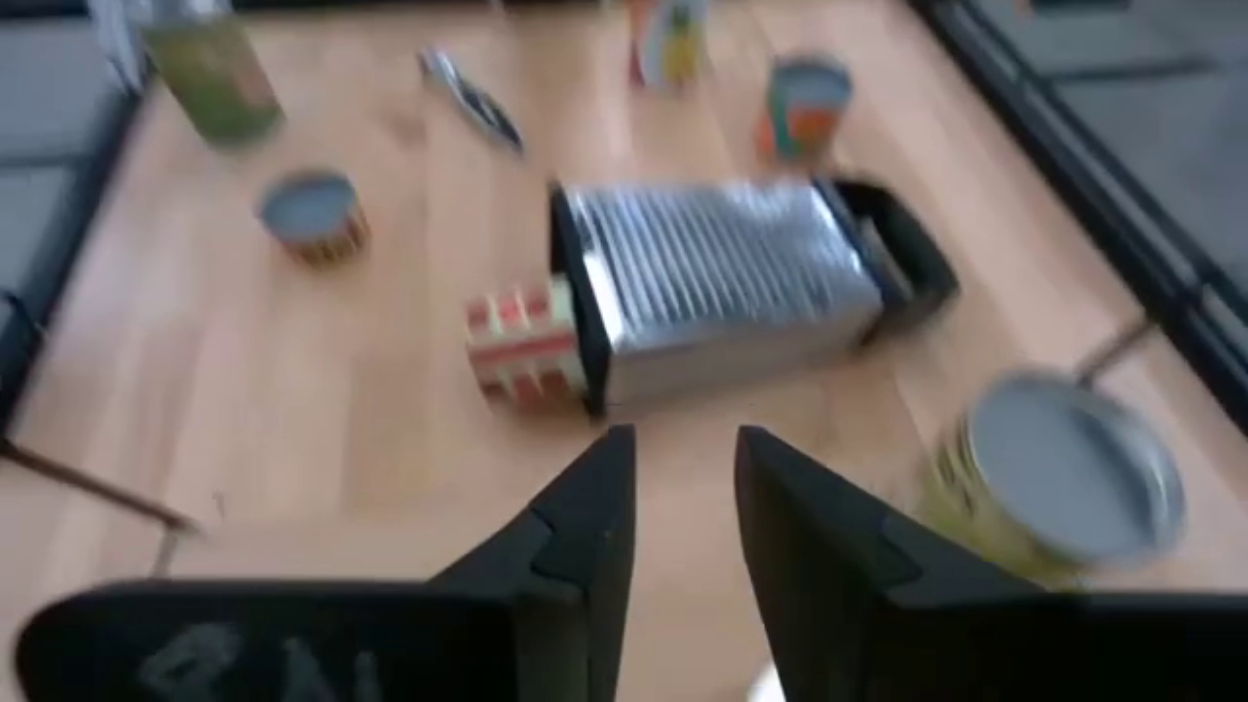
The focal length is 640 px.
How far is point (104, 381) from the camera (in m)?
0.377
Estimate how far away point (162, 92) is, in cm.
53.2
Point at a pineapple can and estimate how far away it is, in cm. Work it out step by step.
Position in the image: (669, 51)
Edge pixels: (632, 44), (702, 44)
Size in pixels = 702 - 632 = 70 px
True size ~ 5.8 cm
Depth = focal length * true size / size in pixels = 640 * 5.8 / 70 = 53.0 cm
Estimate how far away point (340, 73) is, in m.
0.551
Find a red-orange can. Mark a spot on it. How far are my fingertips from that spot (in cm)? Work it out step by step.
Where the fingertips would meet: pixel (684, 456), depth ~ 10.9 cm
Red-orange can: pixel (808, 86), depth ~ 46.8 cm
Forward = object depth - fingertip depth = 46.8 - 10.9 = 35.9 cm
Right of the fingertips ~ 12.7 cm
Down from the fingertips ~ -21.2 cm
Total distance = sqrt(forward**2 + right**2 + down**2) = sqrt(35.9**2 + 12.7**2 + (-21.2)**2) = 43.6 cm
